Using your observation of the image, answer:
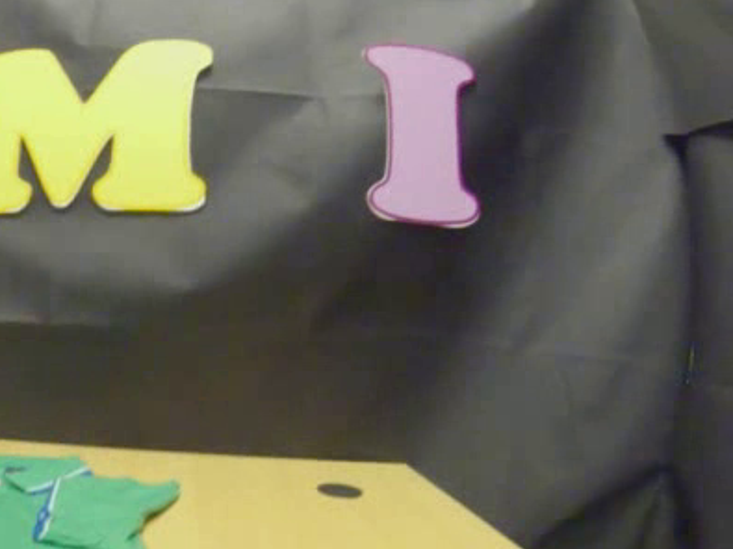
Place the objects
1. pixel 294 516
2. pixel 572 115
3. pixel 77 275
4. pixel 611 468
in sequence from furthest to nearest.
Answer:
1. pixel 572 115
2. pixel 611 468
3. pixel 77 275
4. pixel 294 516

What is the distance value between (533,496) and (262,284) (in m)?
0.489

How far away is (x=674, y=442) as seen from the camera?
0.771 meters

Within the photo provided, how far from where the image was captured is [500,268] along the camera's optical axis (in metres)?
0.815

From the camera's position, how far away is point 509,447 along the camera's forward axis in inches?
30.58

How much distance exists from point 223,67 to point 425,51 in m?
0.288

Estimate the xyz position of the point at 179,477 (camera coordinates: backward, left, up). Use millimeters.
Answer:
(-602, 206, -256)

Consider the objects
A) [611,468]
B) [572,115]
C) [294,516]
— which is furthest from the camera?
[572,115]

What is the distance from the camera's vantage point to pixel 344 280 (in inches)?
30.11

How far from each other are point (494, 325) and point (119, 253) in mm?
504

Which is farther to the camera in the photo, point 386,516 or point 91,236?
point 91,236

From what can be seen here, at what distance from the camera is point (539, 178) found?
841 millimetres

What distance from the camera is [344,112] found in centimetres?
80.0

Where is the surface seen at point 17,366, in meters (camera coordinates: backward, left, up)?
(-0.656, 0.442, -0.119)

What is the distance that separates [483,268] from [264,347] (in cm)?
32.2

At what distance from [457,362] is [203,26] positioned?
65.7cm

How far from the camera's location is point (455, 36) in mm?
869

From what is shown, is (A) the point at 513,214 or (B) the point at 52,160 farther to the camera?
(A) the point at 513,214

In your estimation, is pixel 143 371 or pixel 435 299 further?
pixel 435 299

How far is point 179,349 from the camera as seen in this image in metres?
0.712

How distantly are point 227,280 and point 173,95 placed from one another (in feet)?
1.037

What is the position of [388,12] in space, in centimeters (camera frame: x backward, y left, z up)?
(-87.5, -7.3, 48.1)

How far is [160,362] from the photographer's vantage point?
27.85 inches
